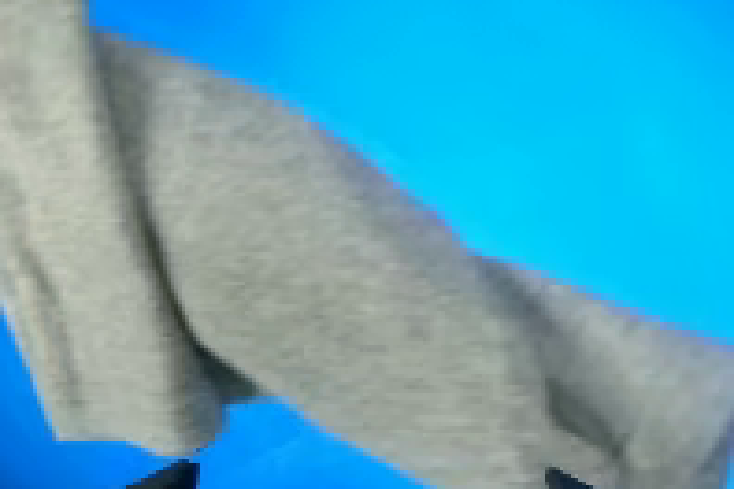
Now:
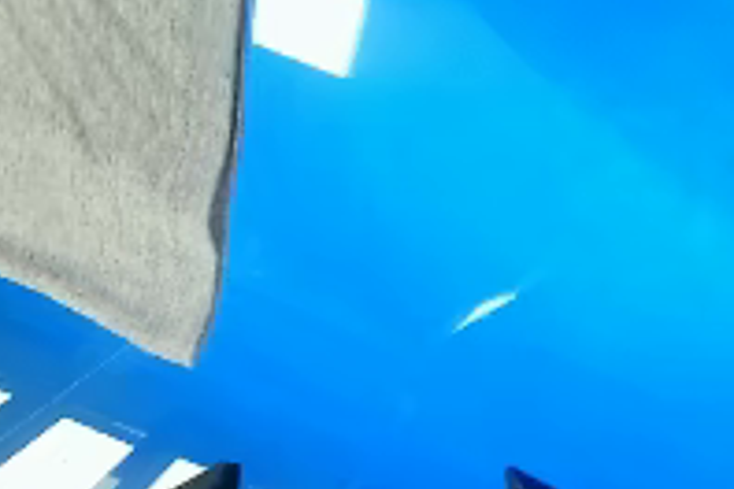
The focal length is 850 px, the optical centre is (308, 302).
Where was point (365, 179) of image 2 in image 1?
[626, 140]
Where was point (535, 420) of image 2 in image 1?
out of view
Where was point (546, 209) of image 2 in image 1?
out of view
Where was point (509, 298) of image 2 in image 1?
out of view
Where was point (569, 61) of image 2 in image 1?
out of view
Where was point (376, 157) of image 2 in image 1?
[640, 115]
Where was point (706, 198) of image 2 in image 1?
out of view
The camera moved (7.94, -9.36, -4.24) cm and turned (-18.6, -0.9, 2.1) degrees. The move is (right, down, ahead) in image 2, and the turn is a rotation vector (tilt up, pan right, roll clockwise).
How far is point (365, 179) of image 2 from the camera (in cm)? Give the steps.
Same point in image 1: (626, 140)
Lens distortion: small
Without the rotation = (626, 140) rotated by (18.6, 0.9, -2.1) degrees = (672, -193)
Parallax in y = -193 - 179 = -372 px
Pixels from centre = -193 - 302 = -495 px
Depth = (focal length * move down - pixels from centre * move ahead) / parallax = (850 * (-9.36) - (-495) * (-4.24)) / (-372) = (-7956 - 2098.8) / (-372) = -10054.8 / (-372) = 27.0 cm
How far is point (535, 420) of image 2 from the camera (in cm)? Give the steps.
Same point in image 1: out of view, so can't triangulate
Depth by eye ~ 29.1 cm
